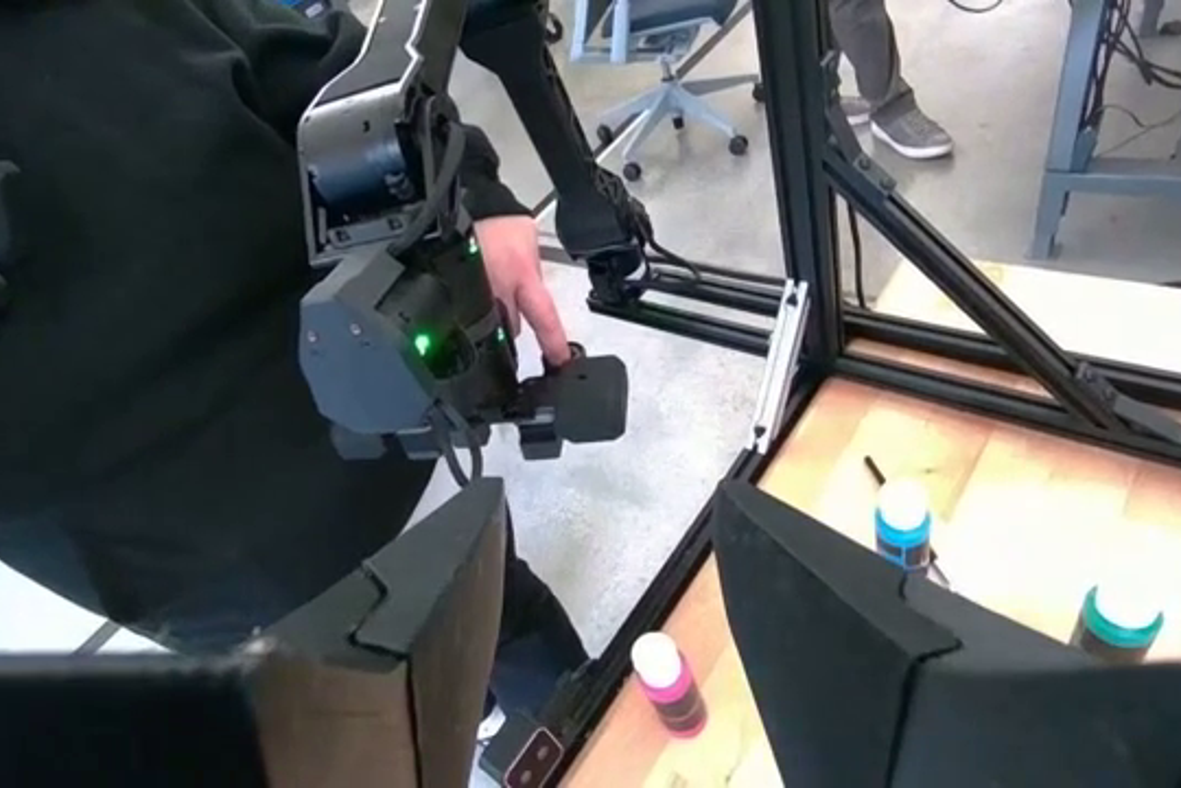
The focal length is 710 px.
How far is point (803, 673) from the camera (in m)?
0.078
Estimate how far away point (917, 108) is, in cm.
226.6
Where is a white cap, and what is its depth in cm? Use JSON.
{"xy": [657, 666], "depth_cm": 42.9}
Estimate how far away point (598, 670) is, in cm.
53.6
